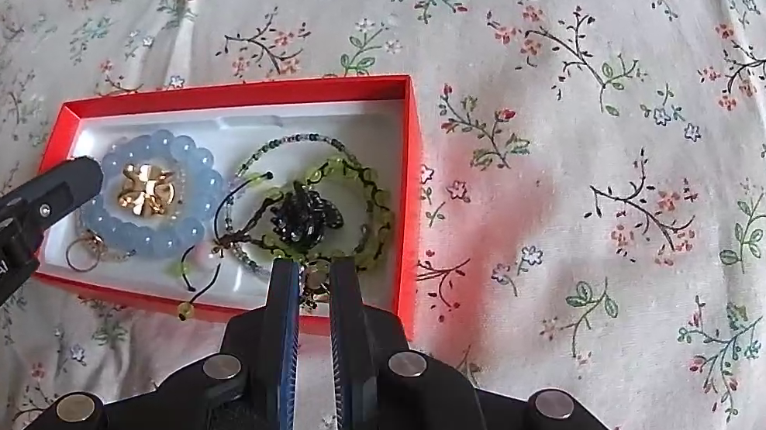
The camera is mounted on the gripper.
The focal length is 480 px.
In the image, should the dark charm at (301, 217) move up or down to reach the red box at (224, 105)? Up.
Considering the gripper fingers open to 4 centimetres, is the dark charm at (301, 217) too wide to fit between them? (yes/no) No.
